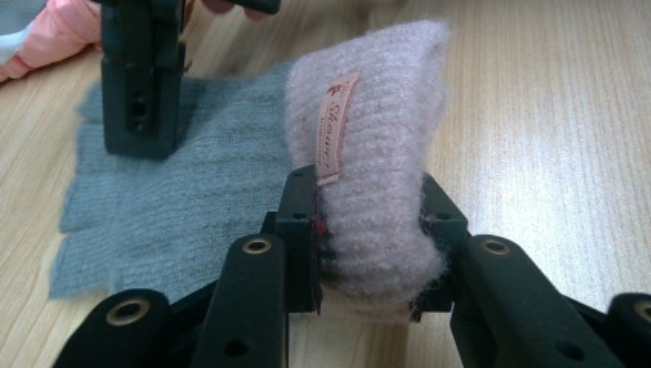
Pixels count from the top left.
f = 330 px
Is the grey glove at (169, 200) less than 8 cm away from where the picture was taken? Answer yes or no.
Answer: no
depth of the spot at (538, 22)
Roughly is fine.
Answer: 15 cm
Depth estimate for the spot at (538, 183), please. Roughly is fine.
Answer: 12 cm
I need to know: is the spot at (252, 71) nearer the camera than the spot at (151, 203) is? Answer yes or no.
Answer: no
Depth check: is the spot at (23, 135) in front of the spot at (510, 48) from the camera's point of view? Answer yes or no.
Answer: no
